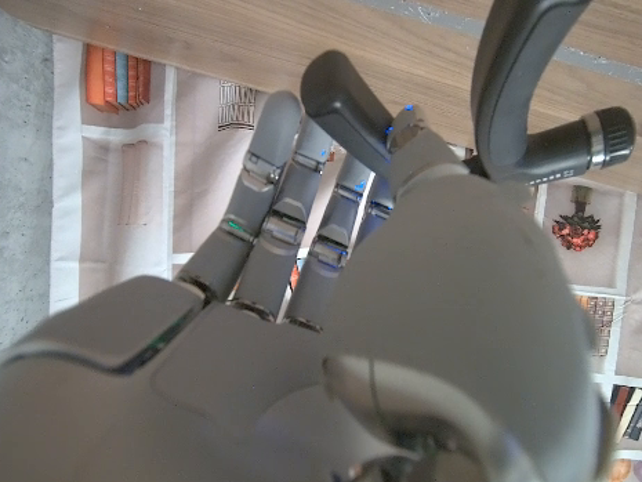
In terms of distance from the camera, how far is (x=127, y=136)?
53.8 cm

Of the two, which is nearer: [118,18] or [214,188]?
[118,18]

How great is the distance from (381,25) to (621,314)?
67.6 centimetres

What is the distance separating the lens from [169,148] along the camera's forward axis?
526 millimetres

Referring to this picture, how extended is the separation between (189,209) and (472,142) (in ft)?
1.640

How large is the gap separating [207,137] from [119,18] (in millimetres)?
174

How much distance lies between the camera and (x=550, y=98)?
36.4 cm

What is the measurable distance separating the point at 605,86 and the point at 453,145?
245 millimetres

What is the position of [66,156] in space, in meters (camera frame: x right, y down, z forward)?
(-0.422, -0.129, 0.526)

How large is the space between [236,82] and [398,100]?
0.262m

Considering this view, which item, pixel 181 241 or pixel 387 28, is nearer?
pixel 387 28

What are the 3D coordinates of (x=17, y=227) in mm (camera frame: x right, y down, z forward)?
(-525, -21, 544)

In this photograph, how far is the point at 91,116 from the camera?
0.533 meters

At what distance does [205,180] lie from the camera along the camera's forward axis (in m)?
0.540

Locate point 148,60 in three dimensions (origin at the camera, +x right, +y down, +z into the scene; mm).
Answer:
(-281, -272, 518)

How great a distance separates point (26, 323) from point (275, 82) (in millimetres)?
627

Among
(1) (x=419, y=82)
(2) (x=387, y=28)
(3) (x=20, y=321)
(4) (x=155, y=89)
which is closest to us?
(2) (x=387, y=28)

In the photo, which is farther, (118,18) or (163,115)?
(163,115)

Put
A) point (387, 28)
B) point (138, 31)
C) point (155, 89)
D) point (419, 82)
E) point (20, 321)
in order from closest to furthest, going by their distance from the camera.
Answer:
point (387, 28)
point (419, 82)
point (138, 31)
point (155, 89)
point (20, 321)

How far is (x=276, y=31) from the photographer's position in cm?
36.1

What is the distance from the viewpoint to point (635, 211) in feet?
1.914

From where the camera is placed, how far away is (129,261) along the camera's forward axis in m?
0.535

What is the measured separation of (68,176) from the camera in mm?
529
